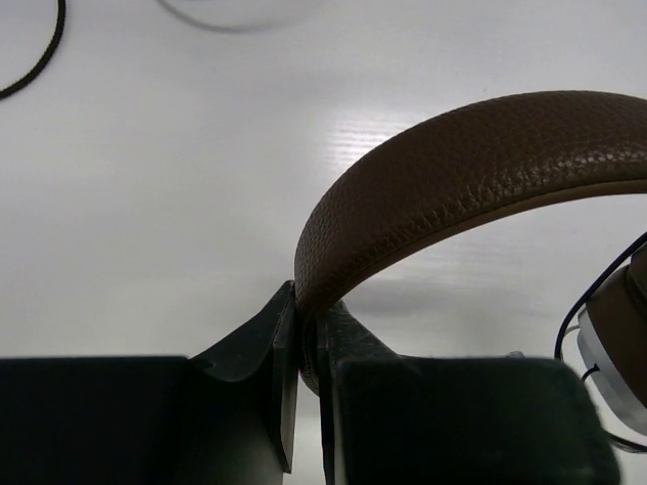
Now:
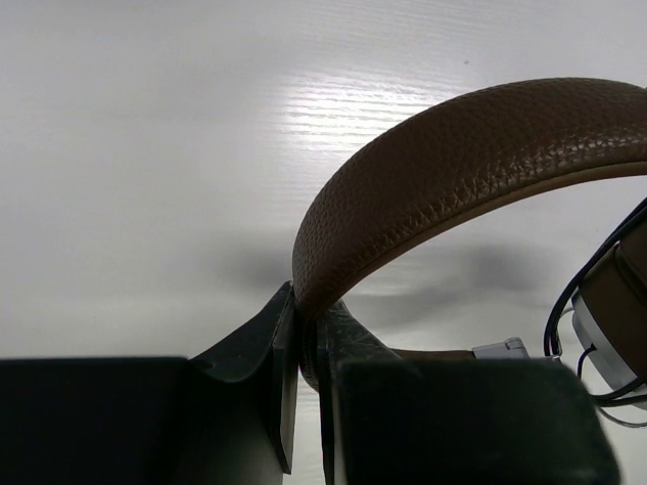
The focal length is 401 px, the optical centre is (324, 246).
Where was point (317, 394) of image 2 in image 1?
on the gripper
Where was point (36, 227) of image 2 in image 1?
[139, 212]
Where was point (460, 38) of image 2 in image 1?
[479, 69]
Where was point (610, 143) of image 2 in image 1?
moved
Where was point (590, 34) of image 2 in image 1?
[595, 64]
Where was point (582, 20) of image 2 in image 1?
[587, 53]
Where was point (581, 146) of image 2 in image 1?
moved
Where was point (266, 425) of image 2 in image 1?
on the gripper
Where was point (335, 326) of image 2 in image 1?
on the gripper
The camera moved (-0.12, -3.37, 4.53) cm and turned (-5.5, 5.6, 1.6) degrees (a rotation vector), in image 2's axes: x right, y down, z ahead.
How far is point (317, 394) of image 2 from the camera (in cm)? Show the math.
In image 1: it moves with the camera, so can't triangulate
Depth by eye ≈ 4.3 cm
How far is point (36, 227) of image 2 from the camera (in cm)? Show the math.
In image 1: (139, 212)
Lens distortion: small
Corrected for the turn = (139, 212) rotated by (5.5, -5.6, -1.6) degrees = (85, 176)
Disparity in y = 176 - 227 = -51 px
Pixels from centre = 176 - 246 = -70 px
Depth = (focal length * move down - pixels from centre * move ahead) / disparity = (401 * (-3.37) - (-70) * 4.53) / (-51) = (-1351.37 - (-317.1)) / (-51) = -1034.27 / (-51) = 20.3 cm
